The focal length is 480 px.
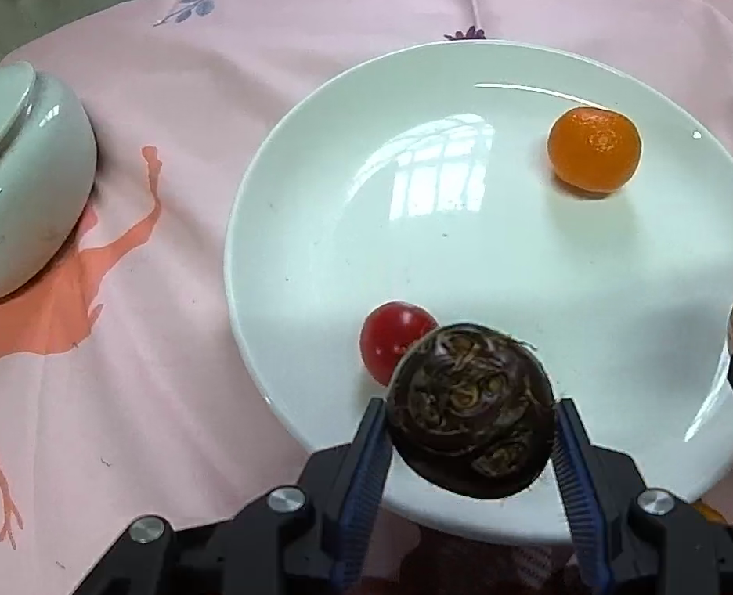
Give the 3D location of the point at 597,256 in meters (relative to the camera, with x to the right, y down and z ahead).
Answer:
(0.107, -0.019, 0.206)

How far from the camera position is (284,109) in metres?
0.26

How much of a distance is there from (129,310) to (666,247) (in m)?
0.26

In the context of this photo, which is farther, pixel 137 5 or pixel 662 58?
pixel 137 5

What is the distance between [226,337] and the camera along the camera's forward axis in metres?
0.20

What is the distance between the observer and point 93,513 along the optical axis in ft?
0.56

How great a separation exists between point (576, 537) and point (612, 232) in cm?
17.3

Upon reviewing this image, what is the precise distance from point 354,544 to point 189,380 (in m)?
0.14

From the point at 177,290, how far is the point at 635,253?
0.718 feet

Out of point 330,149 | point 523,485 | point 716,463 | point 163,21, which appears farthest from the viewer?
point 163,21

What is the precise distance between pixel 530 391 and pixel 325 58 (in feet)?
0.81

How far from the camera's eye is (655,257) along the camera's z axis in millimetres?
202

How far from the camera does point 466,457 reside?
3.93 inches

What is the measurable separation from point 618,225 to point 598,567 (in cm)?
19.1

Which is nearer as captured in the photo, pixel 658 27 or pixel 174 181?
pixel 174 181

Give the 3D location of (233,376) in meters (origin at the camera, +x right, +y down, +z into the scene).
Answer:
(-0.056, 0.032, 0.194)

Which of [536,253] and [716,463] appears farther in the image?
[536,253]

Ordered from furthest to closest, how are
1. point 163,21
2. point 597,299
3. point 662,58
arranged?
point 163,21, point 662,58, point 597,299

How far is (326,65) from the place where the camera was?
0.27 m

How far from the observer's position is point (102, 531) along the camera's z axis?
16.6 centimetres

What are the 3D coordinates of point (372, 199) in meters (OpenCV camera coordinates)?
(0.002, -0.047, 0.227)

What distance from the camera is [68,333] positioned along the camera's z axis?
0.21m

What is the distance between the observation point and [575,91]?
0.781 feet
